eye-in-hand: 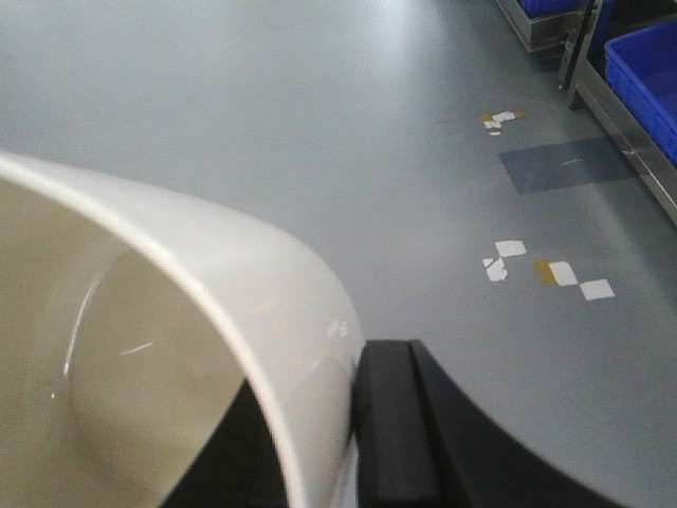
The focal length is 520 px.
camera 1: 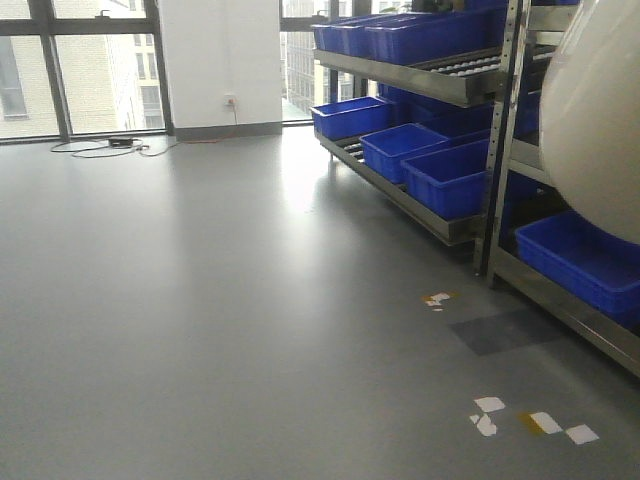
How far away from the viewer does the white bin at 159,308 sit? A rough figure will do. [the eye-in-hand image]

about 0.2 metres

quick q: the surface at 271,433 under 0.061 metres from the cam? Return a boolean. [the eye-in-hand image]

false

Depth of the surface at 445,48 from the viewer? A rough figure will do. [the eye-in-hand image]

about 2.0 metres

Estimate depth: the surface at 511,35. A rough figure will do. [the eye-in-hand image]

about 1.9 metres

